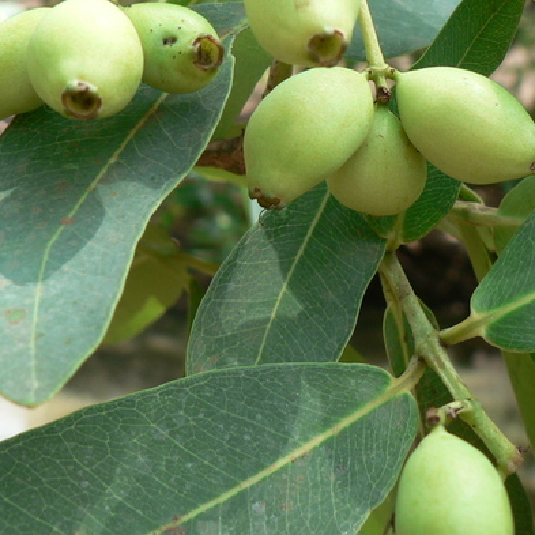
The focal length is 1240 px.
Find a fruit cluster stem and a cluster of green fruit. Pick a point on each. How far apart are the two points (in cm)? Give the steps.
Fruit cluster stem: pixel (444, 366), depth ~ 18.4 cm
Cluster of green fruit: pixel (346, 101), depth ~ 17.3 cm
Gap in the image plane ~ 4.2 cm
Depth gap = 18.4 - 17.3 = 1.1 cm
Straight-line distance = sqrt(gap in the image plane**2 + depth gap**2) = sqrt(4.2**2 + 1.1**2) = 4.3 cm
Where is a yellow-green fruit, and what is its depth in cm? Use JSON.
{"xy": [468, 125], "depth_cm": 17.4}
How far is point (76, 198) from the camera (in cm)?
17.8
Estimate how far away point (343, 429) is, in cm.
17.8
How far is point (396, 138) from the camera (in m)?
0.18
